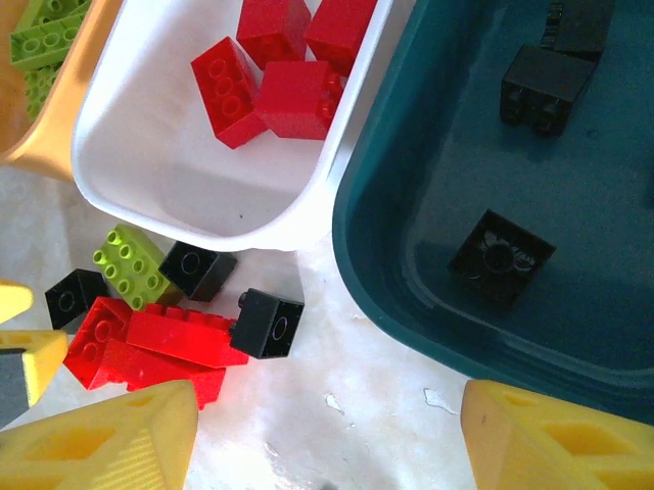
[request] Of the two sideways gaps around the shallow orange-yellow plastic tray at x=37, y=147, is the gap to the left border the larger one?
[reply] no
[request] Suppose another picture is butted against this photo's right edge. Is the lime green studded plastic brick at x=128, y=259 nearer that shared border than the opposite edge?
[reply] no
